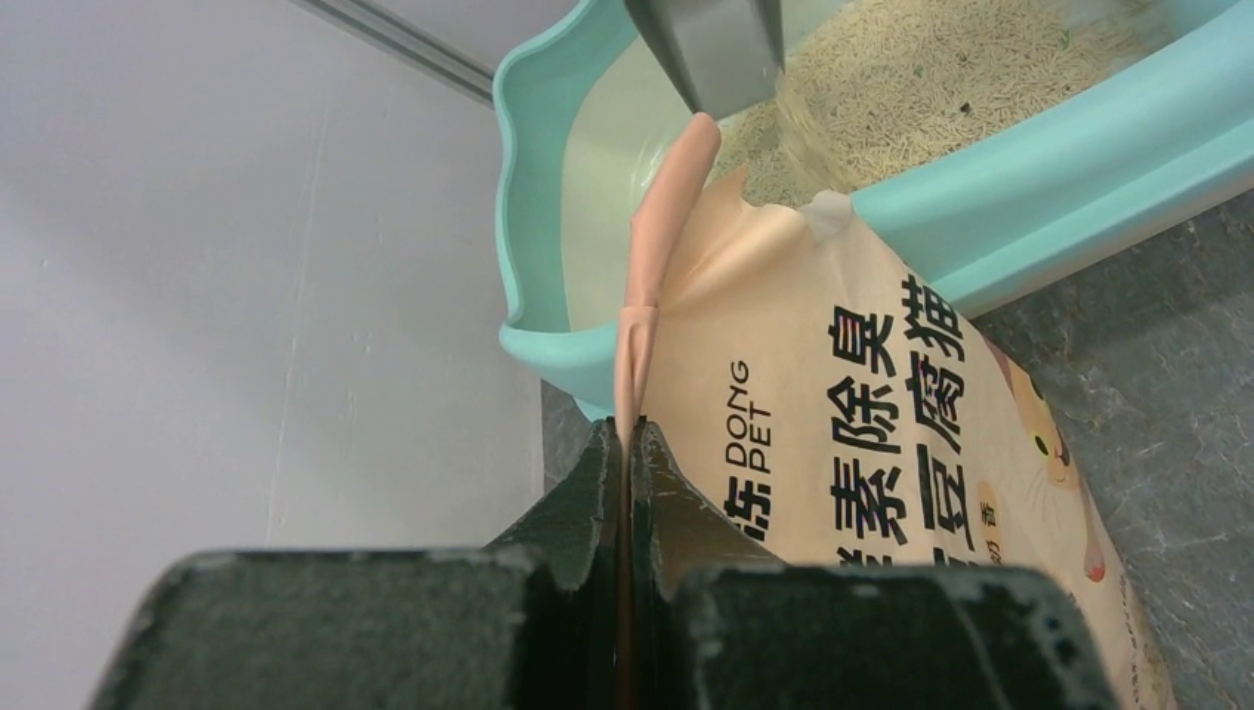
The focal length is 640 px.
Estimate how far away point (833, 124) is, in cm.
43.3
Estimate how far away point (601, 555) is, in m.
0.078
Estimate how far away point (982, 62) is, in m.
0.379
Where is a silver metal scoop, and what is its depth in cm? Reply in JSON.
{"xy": [712, 37], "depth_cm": 34.2}
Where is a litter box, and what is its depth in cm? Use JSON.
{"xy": [1003, 215], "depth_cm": 25.5}
